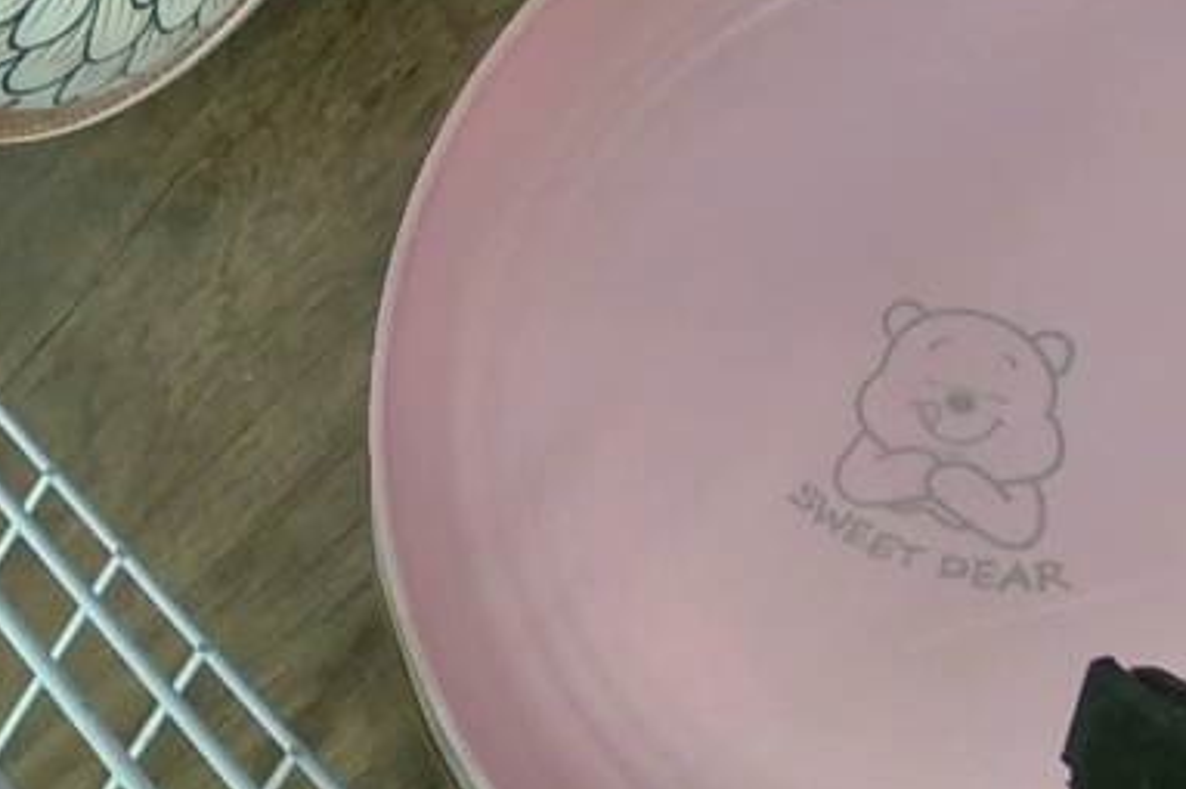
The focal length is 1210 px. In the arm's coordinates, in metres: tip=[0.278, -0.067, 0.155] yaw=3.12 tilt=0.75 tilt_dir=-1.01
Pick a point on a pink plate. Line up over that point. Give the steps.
Pink plate: at (939, 289)
Where the gripper would land: (844, 621)
Error right in the image ≈ 0.019 m
Error up in the image ≈ 0.055 m
Image right, in the arm's axes = (cos(yaw), sin(yaw)) = (cos(3.12), sin(3.12)) = (-1.000, 0.022)
Image up, in the arm's axes = (-sin(yaw), cos(yaw)) = (-0.022, -1.000)
Move = error right · image right + error up · image up = 0.019 · (-1.000, 0.022) + 0.055 · (-0.022, -1.000) = (-0.020, -0.055) m
New position = tip + move = (0.278, -0.067) + (-0.020, -0.055) = (0.258, -0.122) m
Length of the move = √((-0.020)² + (-0.055)²) = 0.059 m
Already lined up (within 0.02 m)? 0.059 ≥ 0.02, so no
